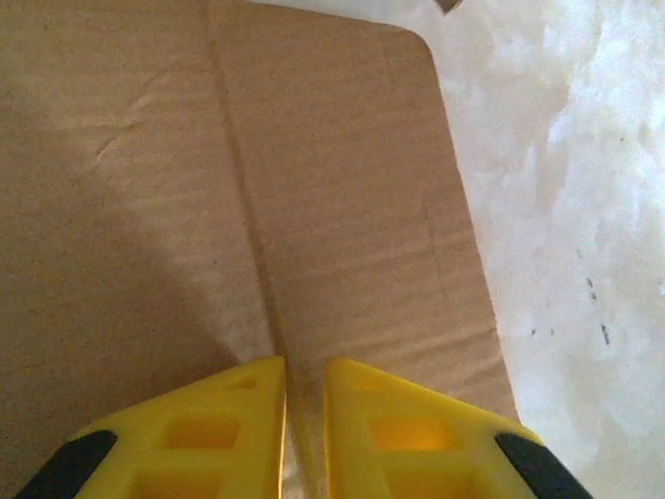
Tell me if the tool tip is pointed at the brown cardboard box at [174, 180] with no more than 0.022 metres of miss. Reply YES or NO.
NO
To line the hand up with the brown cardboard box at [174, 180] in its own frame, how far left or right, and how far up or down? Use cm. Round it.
left by 3 centimetres; up by 3 centimetres
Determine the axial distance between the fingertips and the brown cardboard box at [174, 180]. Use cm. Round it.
2 centimetres
